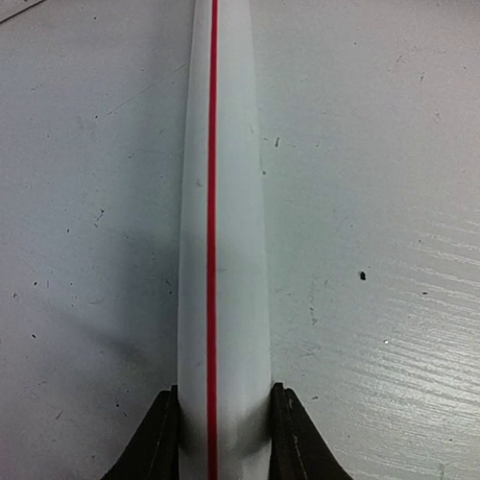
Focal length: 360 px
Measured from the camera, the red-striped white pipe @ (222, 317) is 9.8cm away.
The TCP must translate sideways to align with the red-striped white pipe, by 0.3cm left.
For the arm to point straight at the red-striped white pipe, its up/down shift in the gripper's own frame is 2.1cm up.
